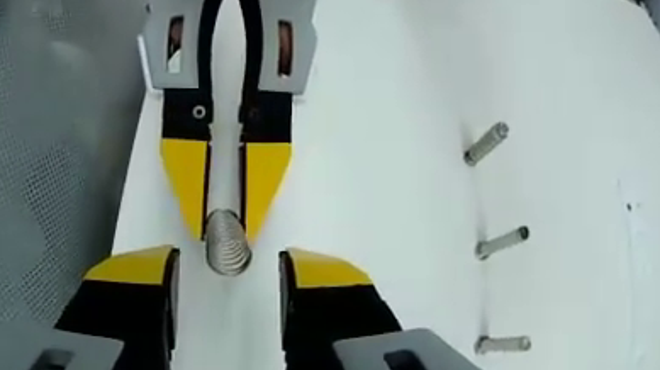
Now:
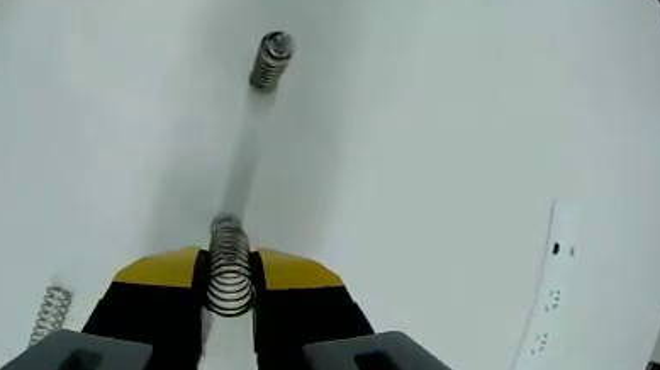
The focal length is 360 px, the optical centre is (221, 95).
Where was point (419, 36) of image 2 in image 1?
[525, 107]
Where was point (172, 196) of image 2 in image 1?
[450, 242]
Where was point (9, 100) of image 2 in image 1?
[313, 214]
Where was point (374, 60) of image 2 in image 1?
[512, 129]
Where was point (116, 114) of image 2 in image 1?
[401, 202]
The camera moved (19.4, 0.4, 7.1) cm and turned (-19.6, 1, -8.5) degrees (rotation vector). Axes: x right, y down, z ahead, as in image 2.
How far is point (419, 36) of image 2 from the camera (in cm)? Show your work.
Match in image 1: (525, 107)
Lens distortion: too large to triangulate
Depth by eye ≈ 22.4 cm
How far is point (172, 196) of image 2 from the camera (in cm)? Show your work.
Match in image 1: (450, 242)
Lens distortion: too large to triangulate
Depth by eye ≈ 19.3 cm
